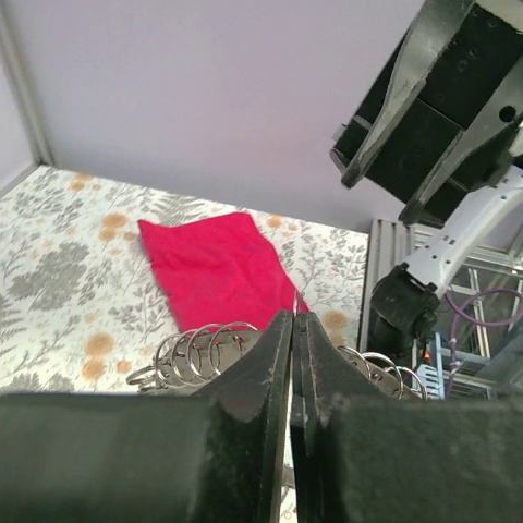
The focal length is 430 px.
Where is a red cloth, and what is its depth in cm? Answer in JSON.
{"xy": [219, 272], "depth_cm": 70.0}
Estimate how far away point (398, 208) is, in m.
0.876
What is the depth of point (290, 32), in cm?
67.8
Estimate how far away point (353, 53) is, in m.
0.684
